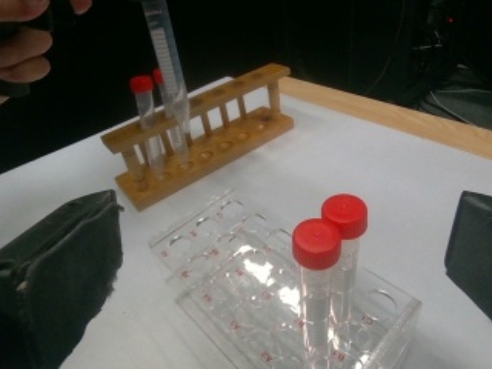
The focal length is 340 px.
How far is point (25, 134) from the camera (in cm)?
83.6
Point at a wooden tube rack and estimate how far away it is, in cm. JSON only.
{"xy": [228, 142], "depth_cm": 43.9}
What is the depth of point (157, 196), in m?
0.38
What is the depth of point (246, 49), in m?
1.48
